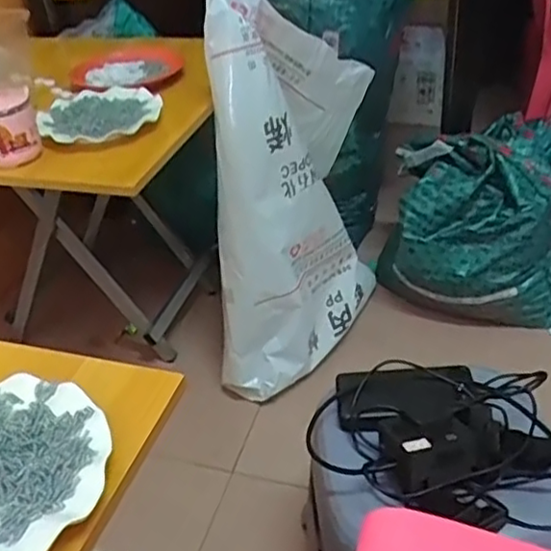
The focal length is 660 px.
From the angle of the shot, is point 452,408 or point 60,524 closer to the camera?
point 60,524

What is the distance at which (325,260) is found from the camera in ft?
3.680

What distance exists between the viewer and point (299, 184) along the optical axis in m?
1.004

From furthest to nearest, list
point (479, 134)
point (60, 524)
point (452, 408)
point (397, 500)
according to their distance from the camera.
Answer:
1. point (479, 134)
2. point (452, 408)
3. point (397, 500)
4. point (60, 524)

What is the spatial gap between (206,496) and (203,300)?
460 mm

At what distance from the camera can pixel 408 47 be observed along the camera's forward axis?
175.4cm

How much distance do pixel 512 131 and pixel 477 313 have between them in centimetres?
33.2

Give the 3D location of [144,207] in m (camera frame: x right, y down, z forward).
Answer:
(-0.252, -0.132, 1.279)

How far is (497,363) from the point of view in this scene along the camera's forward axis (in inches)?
50.37

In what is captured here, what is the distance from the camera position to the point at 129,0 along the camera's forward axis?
4.039 ft

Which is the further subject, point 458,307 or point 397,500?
point 458,307

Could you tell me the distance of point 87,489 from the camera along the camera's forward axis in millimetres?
440

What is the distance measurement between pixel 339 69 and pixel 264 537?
0.743m

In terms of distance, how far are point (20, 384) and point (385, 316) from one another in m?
0.862

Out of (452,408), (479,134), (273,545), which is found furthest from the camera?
(479,134)

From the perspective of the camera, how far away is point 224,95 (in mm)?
925

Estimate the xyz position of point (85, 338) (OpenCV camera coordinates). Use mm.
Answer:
(-365, 122, 1265)

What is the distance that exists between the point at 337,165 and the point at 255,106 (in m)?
0.417

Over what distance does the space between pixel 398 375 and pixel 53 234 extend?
0.645 metres

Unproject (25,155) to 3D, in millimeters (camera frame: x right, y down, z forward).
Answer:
(-318, -153, 842)

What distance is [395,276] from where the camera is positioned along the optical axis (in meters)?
1.262

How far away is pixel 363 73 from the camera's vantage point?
3.498ft
